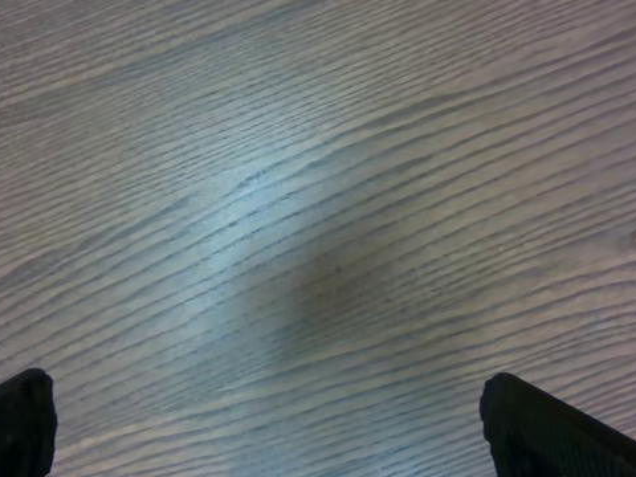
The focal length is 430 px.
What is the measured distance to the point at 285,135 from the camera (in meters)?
0.259

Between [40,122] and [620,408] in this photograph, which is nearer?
[40,122]

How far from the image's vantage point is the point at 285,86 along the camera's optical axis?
0.847ft

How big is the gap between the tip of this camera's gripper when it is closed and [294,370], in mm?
178

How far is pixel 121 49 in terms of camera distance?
0.827 feet

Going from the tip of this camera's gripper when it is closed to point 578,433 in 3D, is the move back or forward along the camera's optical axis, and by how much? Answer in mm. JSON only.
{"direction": "back", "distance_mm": 23}

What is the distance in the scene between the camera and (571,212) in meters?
0.270

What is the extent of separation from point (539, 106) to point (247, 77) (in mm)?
176

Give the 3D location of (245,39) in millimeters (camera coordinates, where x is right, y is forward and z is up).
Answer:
(-44, 256, 121)

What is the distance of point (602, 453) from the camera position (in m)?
0.067

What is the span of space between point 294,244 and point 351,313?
55 millimetres

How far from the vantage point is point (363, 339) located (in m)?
0.267

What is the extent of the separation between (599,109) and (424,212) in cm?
11.9

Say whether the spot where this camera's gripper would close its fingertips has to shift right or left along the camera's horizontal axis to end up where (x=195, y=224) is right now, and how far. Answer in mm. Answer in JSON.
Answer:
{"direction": "left", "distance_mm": 67}

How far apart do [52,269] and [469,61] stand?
0.286 meters

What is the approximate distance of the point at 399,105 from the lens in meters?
0.262

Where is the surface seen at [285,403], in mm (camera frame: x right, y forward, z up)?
(-21, 266, -103)

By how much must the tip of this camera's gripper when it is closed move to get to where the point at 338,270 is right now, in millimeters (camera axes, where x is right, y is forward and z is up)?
(21, 170, 15)

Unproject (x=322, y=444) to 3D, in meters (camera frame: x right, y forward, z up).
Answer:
(0.002, 0.269, -0.128)

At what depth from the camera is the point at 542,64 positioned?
0.266 m

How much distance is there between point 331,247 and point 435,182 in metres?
0.073

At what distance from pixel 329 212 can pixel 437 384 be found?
0.410 ft

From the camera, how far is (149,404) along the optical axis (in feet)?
0.860
